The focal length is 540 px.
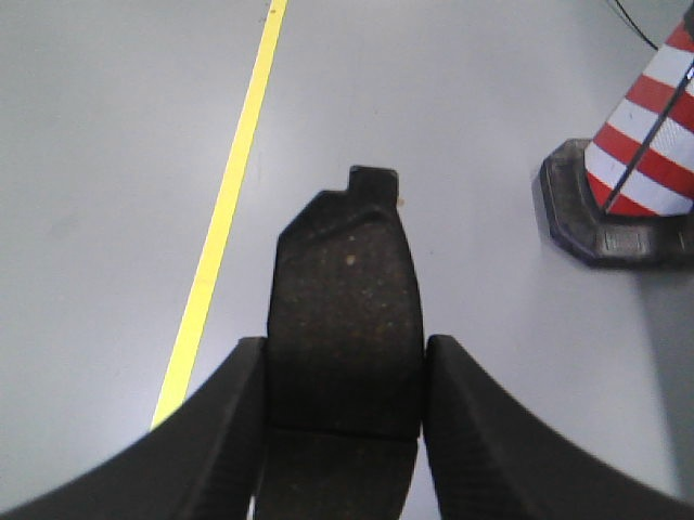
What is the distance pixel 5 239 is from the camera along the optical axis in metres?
1.365

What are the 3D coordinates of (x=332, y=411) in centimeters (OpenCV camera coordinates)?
(-0.4, 4.2, 13.1)

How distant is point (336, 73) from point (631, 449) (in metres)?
1.271

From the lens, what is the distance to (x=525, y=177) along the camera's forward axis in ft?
4.648

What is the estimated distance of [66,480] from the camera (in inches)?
40.64

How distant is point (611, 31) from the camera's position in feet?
5.676

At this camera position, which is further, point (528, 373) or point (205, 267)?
point (205, 267)

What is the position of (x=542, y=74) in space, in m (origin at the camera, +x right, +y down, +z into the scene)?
(0.592, -0.509, 1.634)

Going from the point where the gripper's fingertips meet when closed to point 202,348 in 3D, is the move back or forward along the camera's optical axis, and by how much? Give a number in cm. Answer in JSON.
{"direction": "forward", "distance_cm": 105.9}

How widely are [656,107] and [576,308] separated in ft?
1.467

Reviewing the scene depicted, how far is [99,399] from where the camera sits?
1.119 metres

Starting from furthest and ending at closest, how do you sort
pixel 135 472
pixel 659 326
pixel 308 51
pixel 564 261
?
pixel 308 51 > pixel 564 261 > pixel 659 326 > pixel 135 472

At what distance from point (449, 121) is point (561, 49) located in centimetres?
48.7

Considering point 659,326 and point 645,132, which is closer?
point 645,132

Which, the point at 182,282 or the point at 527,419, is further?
the point at 182,282

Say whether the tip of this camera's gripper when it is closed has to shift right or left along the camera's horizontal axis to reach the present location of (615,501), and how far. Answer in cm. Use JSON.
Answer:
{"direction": "right", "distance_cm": 3.1}

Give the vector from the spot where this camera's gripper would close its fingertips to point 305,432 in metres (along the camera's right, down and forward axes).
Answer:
(-0.010, 0.017, 0.011)

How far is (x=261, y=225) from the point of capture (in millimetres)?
1359

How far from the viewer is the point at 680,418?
1.063 metres

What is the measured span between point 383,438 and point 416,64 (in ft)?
5.517

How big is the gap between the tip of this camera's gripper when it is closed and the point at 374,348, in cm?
1.3

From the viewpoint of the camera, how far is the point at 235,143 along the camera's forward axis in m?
1.526

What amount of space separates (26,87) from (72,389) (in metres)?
1.071

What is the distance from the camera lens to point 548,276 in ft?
4.099

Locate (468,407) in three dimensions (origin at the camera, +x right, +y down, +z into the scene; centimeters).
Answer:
(2.0, 2.8, 9.0)

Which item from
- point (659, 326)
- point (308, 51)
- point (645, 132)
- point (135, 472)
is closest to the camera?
point (135, 472)

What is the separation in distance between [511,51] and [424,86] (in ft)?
1.050
